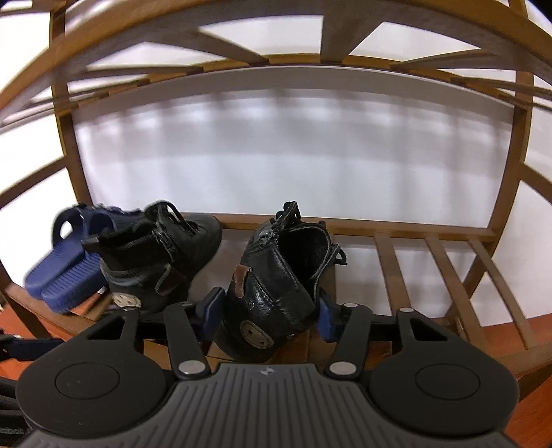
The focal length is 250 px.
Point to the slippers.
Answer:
(66, 265)

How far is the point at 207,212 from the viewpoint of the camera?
1.202 feet

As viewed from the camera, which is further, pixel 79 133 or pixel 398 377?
pixel 79 133

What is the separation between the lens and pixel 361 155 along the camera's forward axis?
285 mm

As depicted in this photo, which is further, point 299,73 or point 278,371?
point 299,73

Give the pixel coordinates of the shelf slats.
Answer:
(449, 275)

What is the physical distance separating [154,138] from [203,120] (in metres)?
0.080

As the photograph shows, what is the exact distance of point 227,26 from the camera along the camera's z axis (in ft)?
0.737

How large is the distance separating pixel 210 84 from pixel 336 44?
197 mm

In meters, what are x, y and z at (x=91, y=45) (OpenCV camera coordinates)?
(-0.054, -0.058, 0.048)

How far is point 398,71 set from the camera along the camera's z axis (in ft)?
0.685

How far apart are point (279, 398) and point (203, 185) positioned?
1.070ft

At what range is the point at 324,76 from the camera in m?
0.244

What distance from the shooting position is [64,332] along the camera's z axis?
0.183 m

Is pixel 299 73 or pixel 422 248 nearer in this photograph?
pixel 299 73

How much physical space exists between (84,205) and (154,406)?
1.072 feet

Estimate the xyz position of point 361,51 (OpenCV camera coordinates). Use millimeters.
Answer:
(103, -204, 221)

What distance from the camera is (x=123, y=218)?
0.821ft

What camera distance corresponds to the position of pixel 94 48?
0.051m
